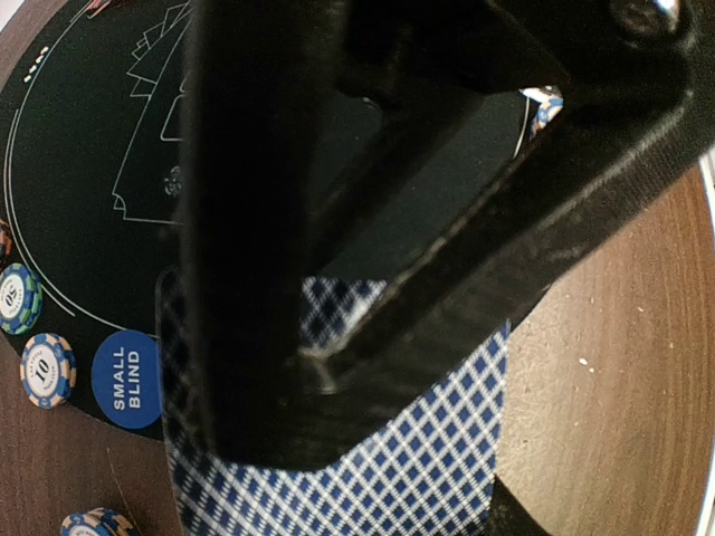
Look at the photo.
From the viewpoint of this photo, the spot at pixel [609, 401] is sixteen centimetres away.
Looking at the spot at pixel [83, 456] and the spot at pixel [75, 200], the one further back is the spot at pixel [75, 200].
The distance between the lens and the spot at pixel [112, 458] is fifteen centimetres.
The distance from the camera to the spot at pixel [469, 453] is six centimetres.
